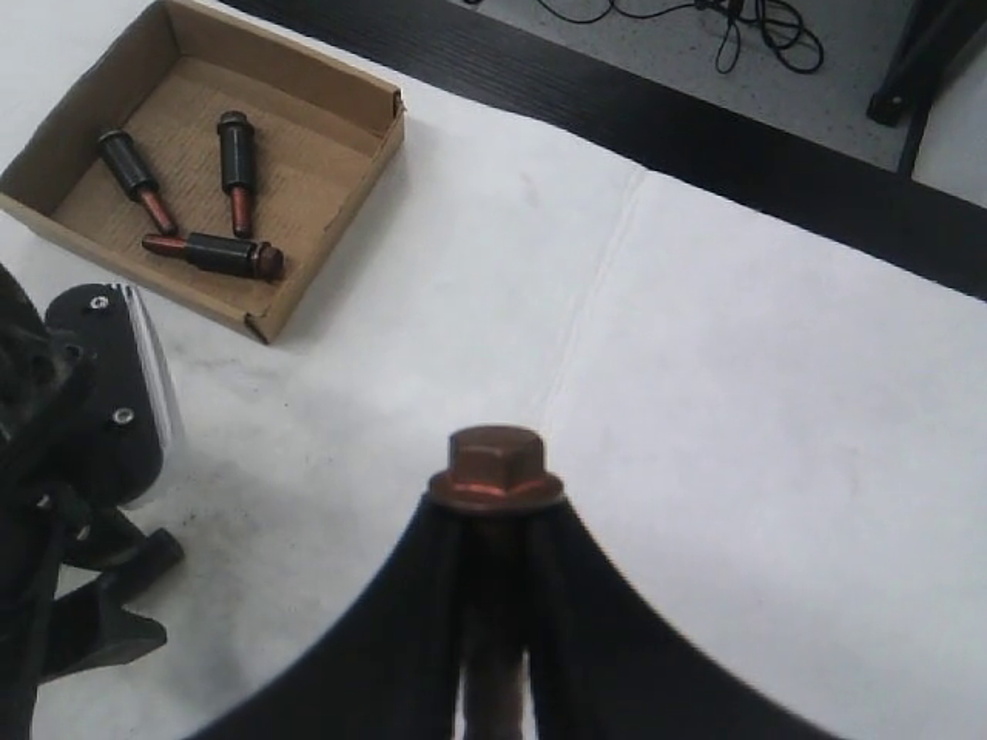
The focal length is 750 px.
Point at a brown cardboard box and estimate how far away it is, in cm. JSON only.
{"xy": [187, 62], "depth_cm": 46.3}
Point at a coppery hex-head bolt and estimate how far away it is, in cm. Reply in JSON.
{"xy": [495, 477], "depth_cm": 10.7}
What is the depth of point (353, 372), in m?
0.396
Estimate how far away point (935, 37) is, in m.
1.234
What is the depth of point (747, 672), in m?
0.350
